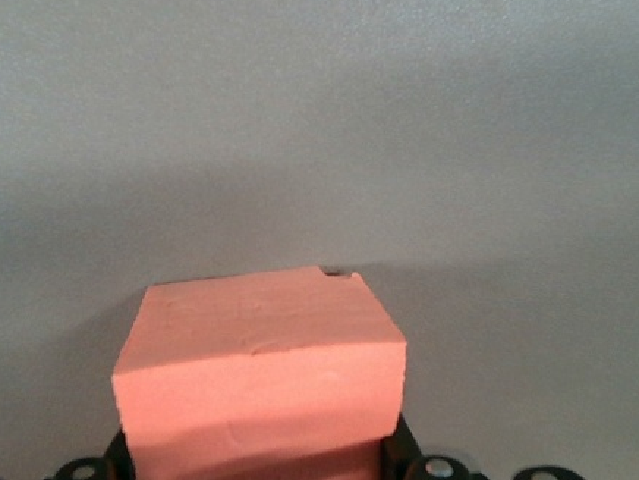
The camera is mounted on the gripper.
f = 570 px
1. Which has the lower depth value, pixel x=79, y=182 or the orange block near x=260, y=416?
the orange block near x=260, y=416
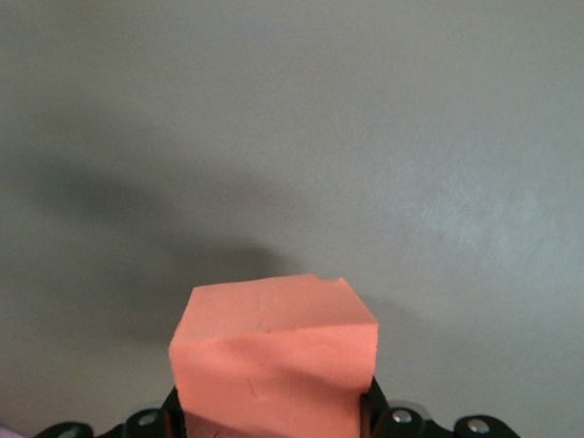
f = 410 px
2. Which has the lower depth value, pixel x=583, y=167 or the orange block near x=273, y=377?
the orange block near x=273, y=377
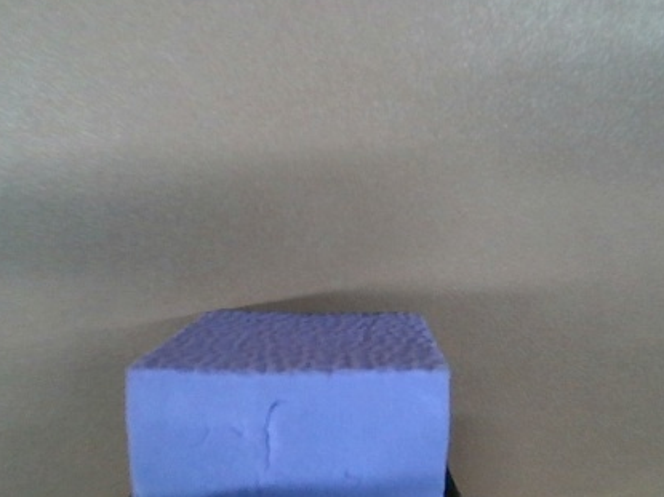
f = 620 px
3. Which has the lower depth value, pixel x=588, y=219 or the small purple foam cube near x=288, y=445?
the small purple foam cube near x=288, y=445
